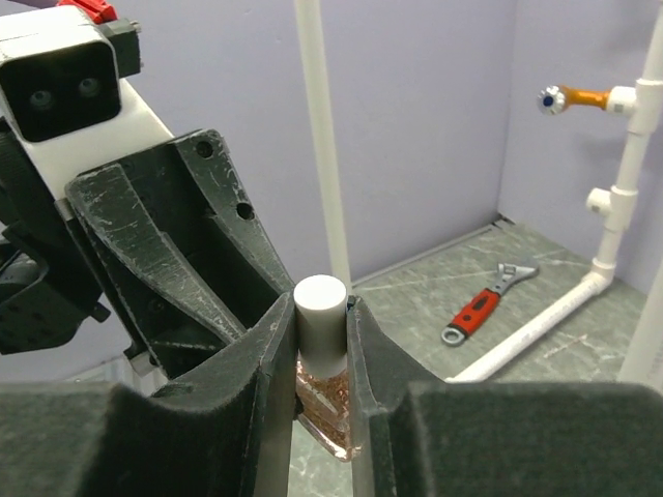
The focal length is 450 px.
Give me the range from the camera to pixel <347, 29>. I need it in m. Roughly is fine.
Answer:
0.63 meters
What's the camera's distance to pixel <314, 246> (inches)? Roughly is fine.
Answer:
31 inches
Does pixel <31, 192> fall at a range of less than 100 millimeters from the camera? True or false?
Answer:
false
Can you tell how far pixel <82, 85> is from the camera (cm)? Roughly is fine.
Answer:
18 centimeters
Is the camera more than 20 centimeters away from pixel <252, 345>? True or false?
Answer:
false
